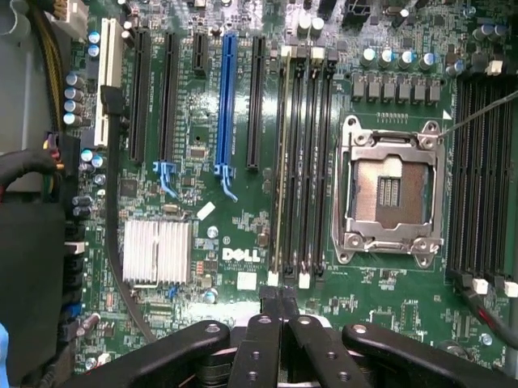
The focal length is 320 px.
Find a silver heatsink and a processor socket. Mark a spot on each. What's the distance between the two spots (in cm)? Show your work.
Silver heatsink: at (157, 246), depth ≈ 21.7 cm
Processor socket: at (389, 171), depth ≈ 22.0 cm
Difference in the image plane ≈ 16.8 cm
Depth difference = 22.0 - 21.7 = 0.3 cm
Total distance = √(difference in the image plane² + depth difference²) = √(16.8² + 0.3²) = 16.8 cm
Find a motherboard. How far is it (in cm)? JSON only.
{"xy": [290, 157], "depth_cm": 22.1}
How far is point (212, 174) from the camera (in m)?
0.23
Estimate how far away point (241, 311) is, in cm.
22.4
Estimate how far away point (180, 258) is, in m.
0.22
